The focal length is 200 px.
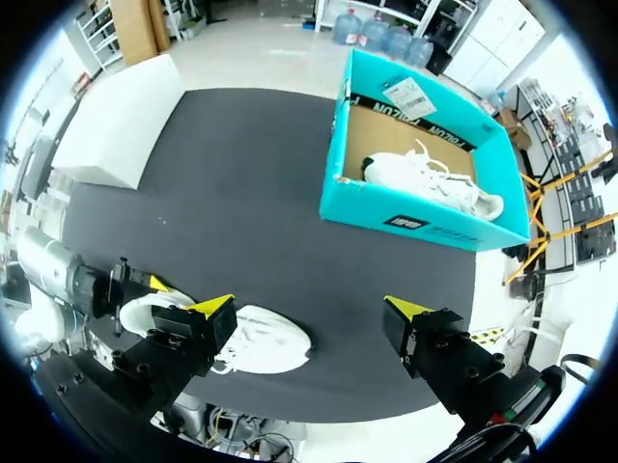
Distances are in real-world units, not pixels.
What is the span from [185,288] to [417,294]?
42.4 centimetres

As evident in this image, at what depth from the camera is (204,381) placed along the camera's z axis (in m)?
0.265

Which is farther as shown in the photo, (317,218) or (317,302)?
(317,218)

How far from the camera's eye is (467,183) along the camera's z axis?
0.881 feet

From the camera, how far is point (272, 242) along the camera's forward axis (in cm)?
33.4

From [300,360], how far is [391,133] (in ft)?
1.541

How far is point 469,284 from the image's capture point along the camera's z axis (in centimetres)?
34.7

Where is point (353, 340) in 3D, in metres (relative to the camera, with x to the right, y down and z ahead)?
(0.077, 0.197, 0.308)

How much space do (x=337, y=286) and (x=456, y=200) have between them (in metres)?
0.246

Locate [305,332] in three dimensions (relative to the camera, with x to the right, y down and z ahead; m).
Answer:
(-0.006, 0.174, 0.306)

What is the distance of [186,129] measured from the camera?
0.368 m

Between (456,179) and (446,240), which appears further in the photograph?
(446,240)

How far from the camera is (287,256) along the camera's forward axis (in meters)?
0.331

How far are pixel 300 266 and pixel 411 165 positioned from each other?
0.251 metres

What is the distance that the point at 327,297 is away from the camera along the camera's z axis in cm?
32.2

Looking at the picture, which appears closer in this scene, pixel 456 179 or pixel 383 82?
pixel 456 179

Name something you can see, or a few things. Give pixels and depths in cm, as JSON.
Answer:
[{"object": "shoebox", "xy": [425, 227], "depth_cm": 27.8}, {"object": "shoe", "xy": [262, 348], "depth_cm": 24.7}]

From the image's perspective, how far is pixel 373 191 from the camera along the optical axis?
20.6cm
